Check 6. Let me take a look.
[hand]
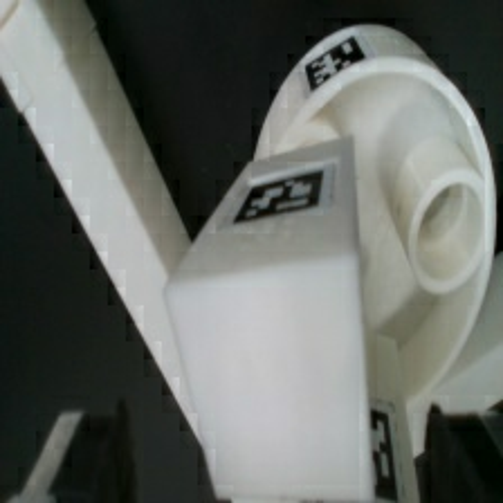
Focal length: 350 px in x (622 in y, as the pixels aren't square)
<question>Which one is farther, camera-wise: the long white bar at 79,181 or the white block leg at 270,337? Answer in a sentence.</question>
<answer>The farther one is the long white bar.</answer>
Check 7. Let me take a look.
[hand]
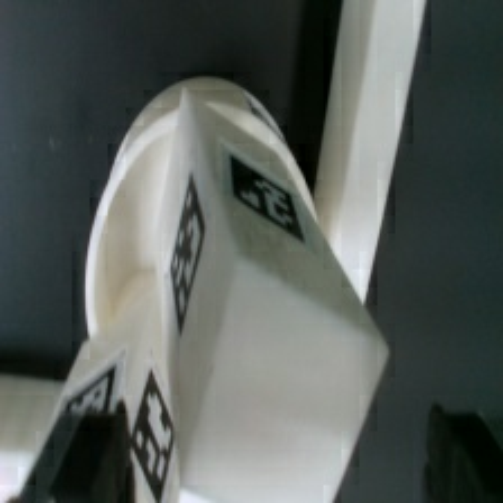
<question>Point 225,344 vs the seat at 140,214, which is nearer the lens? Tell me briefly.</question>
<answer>Point 225,344, it seems.</answer>
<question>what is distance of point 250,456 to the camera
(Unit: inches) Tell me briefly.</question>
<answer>Roughly 3.1 inches from the viewpoint.</answer>
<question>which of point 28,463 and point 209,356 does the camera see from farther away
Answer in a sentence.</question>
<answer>It's point 28,463.</answer>
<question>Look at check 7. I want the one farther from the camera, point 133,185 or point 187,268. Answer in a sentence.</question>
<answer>Point 133,185 lies farther out.</answer>
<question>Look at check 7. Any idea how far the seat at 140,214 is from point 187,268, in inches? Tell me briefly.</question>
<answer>Estimated: 3.0 inches.</answer>
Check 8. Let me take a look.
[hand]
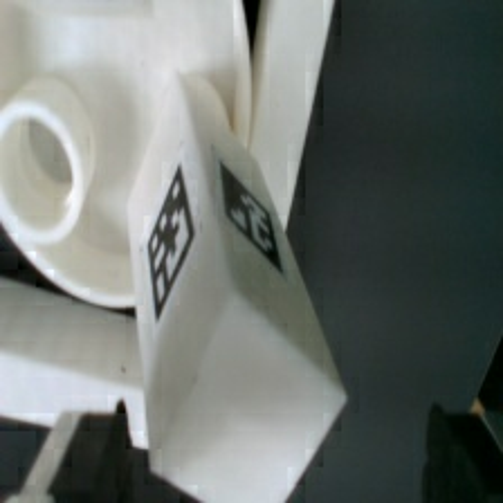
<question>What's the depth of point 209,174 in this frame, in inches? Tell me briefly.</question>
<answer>About 3.8 inches from the camera.</answer>
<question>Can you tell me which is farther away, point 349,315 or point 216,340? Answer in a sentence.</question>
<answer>The more distant is point 349,315.</answer>
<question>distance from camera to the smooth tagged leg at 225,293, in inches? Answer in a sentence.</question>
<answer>I'd estimate 3.1 inches.</answer>
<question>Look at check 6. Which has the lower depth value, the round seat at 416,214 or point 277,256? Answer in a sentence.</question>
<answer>Point 277,256 is closer.</answer>
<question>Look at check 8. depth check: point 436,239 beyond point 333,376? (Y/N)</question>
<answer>Y.</answer>
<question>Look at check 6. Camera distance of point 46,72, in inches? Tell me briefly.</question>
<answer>Roughly 4.8 inches from the viewpoint.</answer>
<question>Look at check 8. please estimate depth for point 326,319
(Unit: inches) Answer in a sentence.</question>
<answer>Point 326,319 sits about 8.0 inches away.</answer>
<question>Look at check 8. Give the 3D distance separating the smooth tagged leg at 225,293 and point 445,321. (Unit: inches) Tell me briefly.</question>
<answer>Around 7.2 inches.</answer>
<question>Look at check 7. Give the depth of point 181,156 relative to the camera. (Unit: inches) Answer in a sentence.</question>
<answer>The camera is 4.5 inches from point 181,156.</answer>
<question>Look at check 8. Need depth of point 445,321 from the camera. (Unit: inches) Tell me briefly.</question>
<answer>Roughly 8.5 inches from the viewpoint.</answer>
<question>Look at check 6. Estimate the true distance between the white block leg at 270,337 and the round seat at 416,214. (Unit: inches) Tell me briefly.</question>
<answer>Best guess: 3.9 inches.</answer>
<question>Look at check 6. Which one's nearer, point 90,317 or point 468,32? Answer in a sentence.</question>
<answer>I'd say point 468,32.</answer>
